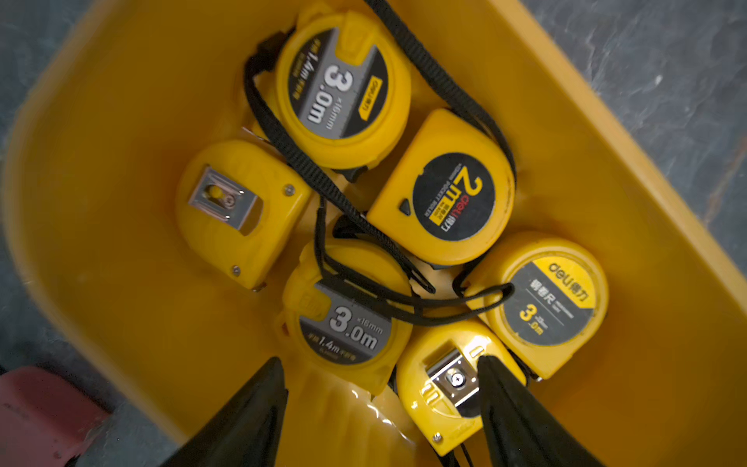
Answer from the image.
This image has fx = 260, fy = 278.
(1) How far should the jaws open to grab the yellow tape measure at column 442, row 206? Use a full sentence.
Solution: For the yellow tape measure at column 442, row 206, the width is 5.2 centimetres.
